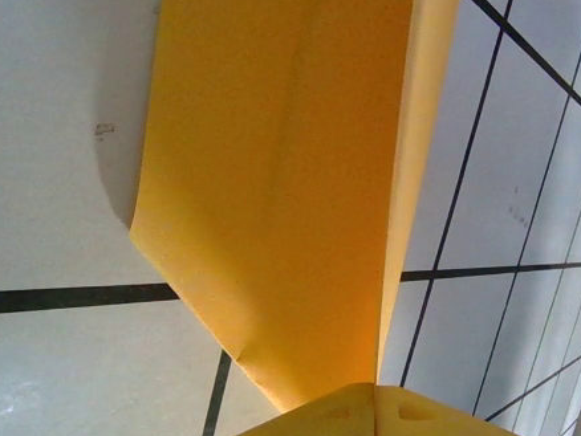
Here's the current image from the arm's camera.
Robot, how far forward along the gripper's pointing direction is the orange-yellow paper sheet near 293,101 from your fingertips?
The approach-axis offset between the TCP and the orange-yellow paper sheet near 293,101 is 2.0 in.
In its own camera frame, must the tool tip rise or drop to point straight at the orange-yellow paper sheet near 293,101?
In the camera picture, the jaws need to travel toward the orange-yellow paper sheet near 293,101 by going up.
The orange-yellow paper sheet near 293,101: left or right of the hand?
The lateral correction needed for the orange-yellow paper sheet near 293,101 is to the left.
